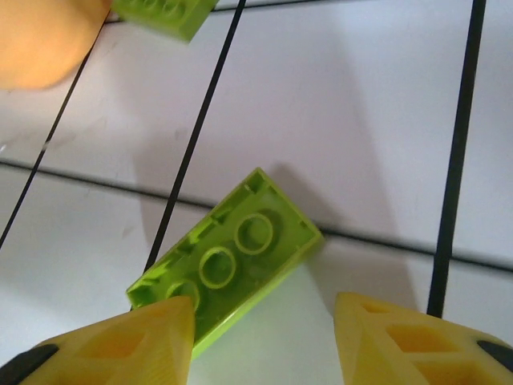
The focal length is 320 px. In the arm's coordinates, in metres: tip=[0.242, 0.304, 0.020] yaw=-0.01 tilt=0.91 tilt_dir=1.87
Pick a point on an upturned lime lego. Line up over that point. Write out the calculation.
Upturned lime lego: pixel (232, 265)
Going straight down, the gripper lands at: (275, 313)
Gap right in the picture: about -0.007 m
Gap up in the picture: about 0.014 m
Picture right, in the arm's axes = (cos(yaw), sin(yaw)) = (cos(-0.01), sin(-0.01)) = (1.000, -0.010)
Picture up, in the arm's axes = (-sin(yaw), cos(yaw)) = (0.010, 1.000)
Move = gap right * picture right + gap up * picture up = -0.007 * (1.000, -0.010) + 0.014 * (0.010, 1.000) = (-0.007, 0.014) m
Target = tip + move = (0.242, 0.304) + (-0.007, 0.014) = (0.235, 0.318) m
Length of the move = sqrt((-0.007)^2 + 0.014^2) = 0.016 m
Lined up before the move (within 0.02 m)? 0.016 < 0.02, so yes
